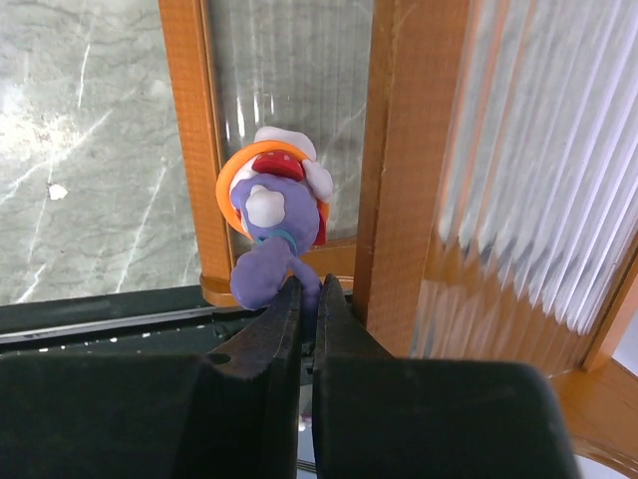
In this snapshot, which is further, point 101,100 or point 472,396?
point 101,100

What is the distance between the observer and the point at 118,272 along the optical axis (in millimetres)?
249

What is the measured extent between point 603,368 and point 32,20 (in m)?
0.316

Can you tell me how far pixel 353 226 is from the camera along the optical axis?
29.6 cm

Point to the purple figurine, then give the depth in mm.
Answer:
(270, 240), 142 mm

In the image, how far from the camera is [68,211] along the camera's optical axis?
0.221m

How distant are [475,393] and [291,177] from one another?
0.472 feet

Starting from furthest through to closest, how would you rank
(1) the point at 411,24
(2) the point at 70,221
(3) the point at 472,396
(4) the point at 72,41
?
(2) the point at 70,221 → (4) the point at 72,41 → (1) the point at 411,24 → (3) the point at 472,396

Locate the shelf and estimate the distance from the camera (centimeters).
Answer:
(394,150), 9.5 centimeters

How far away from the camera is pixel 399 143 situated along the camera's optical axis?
0.094m

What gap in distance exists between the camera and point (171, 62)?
188 millimetres

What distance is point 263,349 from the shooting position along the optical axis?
8.0 centimetres

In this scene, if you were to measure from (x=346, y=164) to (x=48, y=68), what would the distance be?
0.172 meters

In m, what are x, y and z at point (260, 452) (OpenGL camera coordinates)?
(-0.011, -0.034, -0.062)

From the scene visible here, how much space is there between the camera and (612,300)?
0.585 ft

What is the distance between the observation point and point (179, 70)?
19.0cm

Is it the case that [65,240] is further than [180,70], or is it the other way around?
[65,240]

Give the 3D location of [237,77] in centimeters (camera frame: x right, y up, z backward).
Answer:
(-5.0, 9.0, -21.9)

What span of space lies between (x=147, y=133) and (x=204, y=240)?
68 millimetres
